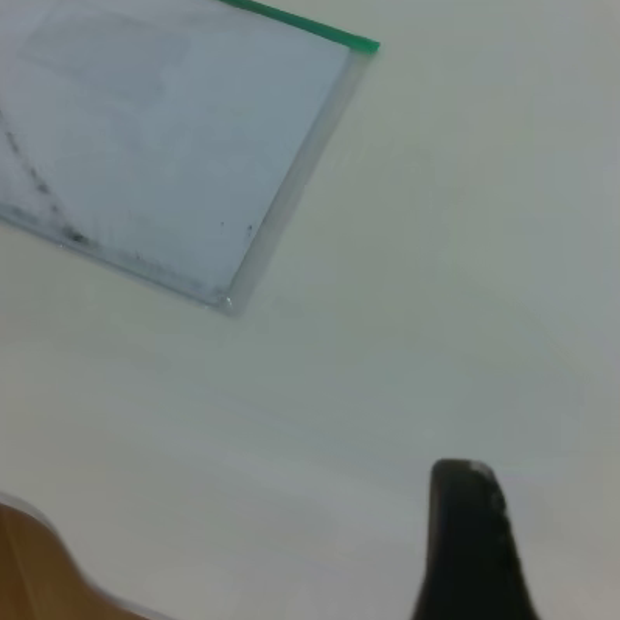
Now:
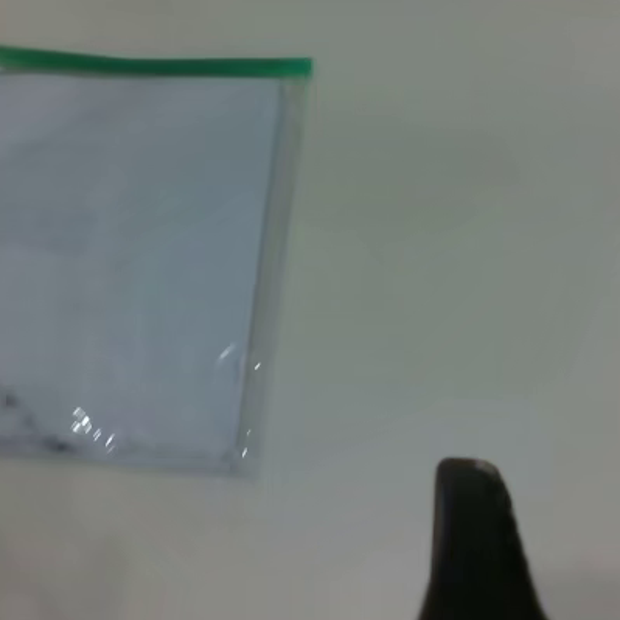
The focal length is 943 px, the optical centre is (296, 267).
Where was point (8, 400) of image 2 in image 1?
[42, 187]
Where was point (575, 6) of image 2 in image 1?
[595, 84]
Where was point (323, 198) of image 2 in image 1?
[361, 139]
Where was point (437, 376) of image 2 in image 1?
[414, 293]
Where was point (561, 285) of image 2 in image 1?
[532, 262]
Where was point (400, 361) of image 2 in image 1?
[387, 272]
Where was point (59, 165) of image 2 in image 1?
[150, 40]
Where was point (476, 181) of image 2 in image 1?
[486, 169]
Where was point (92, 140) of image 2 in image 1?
[183, 33]
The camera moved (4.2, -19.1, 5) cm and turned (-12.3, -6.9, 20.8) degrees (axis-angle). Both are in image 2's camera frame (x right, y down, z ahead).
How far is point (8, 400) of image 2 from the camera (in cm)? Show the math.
In image 1: (42, 187)
Lens distortion: small
With the camera's turn undone = (42, 187) rotated by (12.3, 6.9, -20.8) degrees = (104, 63)
Shift in y = 63 - 400 = -337 px
Pixels from centre = 63 - 267 = -204 px
Depth = (focal length * move down - pixels from centre * move ahead) / shift = (943 * (-19.1) - (-204) * 5) / (-337) = (-18011.3 - (-1020)) / (-337) = -16991.3 / (-337) = 50.4 cm
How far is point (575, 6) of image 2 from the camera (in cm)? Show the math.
In image 1: (595, 84)
Lens distortion: small
With the camera's turn undone = (595, 84) rotated by (12.3, 6.9, -20.8) degrees = (618, -281)
Shift in y = -281 - 6 = -287 px
Pixels from centre = -281 - 267 = -548 px
Depth = (focal length * move down - pixels from centre * move ahead) / shift = (943 * (-19.1) - (-548) * 5) / (-287) = (-18011.3 - (-2740)) / (-287) = -15271.3 / (-287) = 53.2 cm
